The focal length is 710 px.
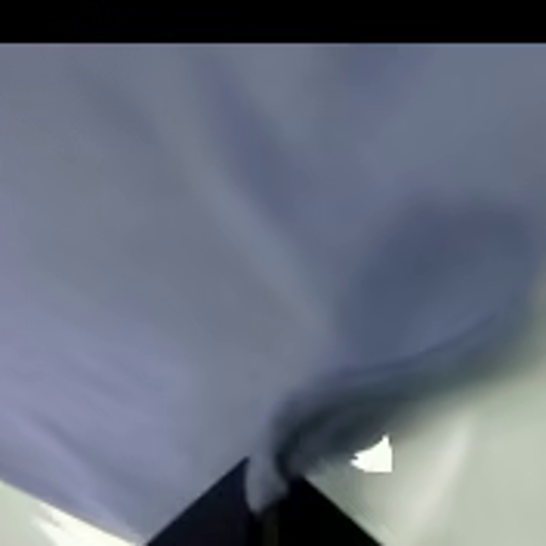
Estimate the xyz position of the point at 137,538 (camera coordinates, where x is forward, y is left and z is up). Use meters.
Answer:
(0.276, 0.055, -0.107)

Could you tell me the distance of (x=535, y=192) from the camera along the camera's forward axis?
13.7 cm

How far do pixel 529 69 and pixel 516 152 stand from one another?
0.015m

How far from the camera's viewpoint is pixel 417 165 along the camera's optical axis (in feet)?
0.478

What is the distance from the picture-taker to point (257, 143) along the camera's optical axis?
0.532 feet

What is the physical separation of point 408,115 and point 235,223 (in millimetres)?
53

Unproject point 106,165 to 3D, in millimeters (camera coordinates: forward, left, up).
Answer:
(189, 44, 28)

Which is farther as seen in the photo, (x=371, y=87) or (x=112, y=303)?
(x=112, y=303)

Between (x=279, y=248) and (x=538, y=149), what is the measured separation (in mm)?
64

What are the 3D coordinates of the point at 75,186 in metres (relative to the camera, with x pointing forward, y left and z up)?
(0.199, 0.055, 0.024)

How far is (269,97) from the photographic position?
15.5 cm

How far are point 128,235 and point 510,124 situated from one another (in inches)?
4.19

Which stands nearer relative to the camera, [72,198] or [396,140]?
[396,140]

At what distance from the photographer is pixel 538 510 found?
0.169 meters

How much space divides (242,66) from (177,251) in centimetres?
5.5

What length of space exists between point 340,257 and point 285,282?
0.018 m

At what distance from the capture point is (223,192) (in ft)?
0.569

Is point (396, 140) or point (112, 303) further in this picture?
point (112, 303)

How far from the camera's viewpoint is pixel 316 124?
0.501 ft

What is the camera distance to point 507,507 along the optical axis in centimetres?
17.4

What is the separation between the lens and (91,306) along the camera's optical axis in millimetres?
221
